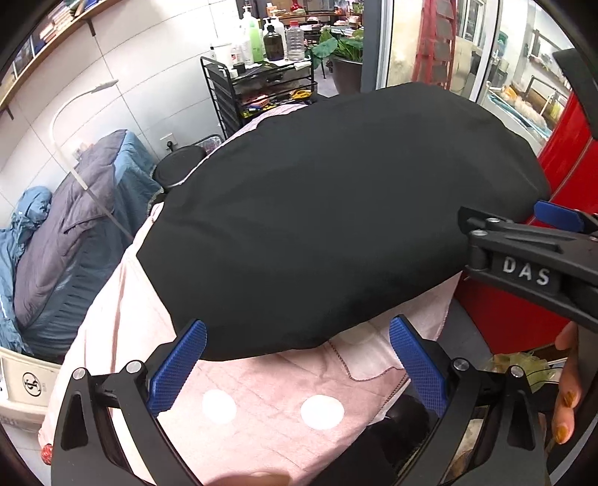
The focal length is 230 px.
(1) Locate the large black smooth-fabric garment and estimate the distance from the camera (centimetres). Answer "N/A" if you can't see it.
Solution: (x=335, y=217), 22.0 cm
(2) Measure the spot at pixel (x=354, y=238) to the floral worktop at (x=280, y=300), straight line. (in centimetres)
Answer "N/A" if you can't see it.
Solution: N/A
